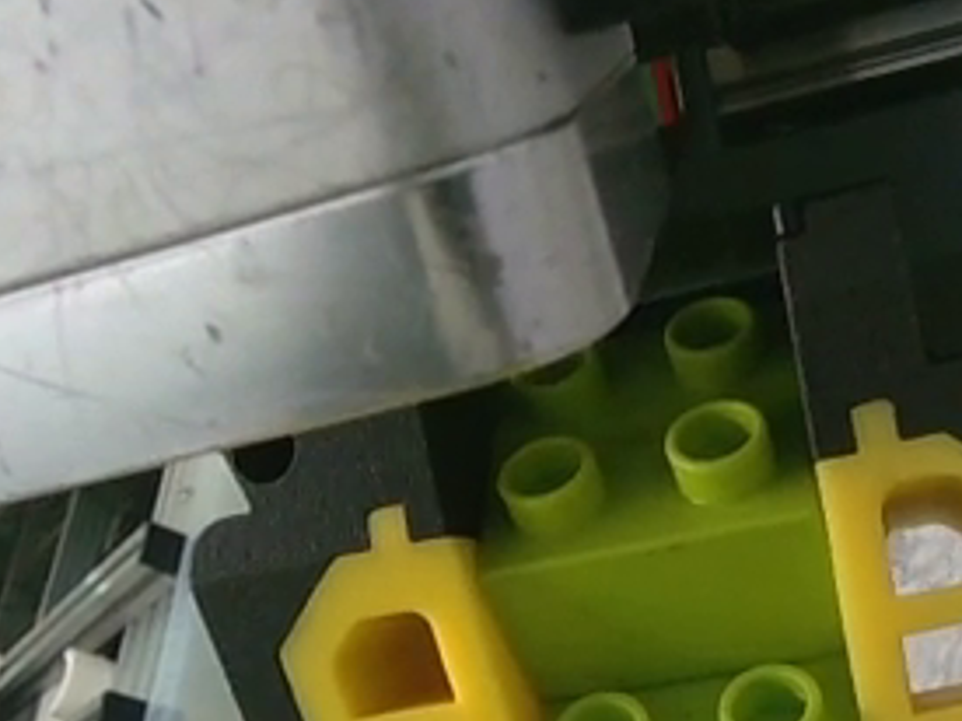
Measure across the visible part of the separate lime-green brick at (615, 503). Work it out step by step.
Actual size ≈ 3.0 cm
Endpoints: (486, 528), (809, 468)
Size in the image = sqrt((809 - 486)^2 + (528 - 468)^2) = 329 px
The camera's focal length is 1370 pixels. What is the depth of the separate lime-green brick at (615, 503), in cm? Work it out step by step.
Distance = focal length * actual size / size in the image = 1370 * 3.0 / 329 = 12.5 cm
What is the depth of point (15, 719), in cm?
101.1
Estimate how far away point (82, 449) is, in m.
0.060
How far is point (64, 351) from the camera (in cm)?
5.8
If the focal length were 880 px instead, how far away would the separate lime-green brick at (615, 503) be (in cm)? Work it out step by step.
Distance = focal length * actual size / size in the image = 880 * 3.0 / 329 = 8.0 cm
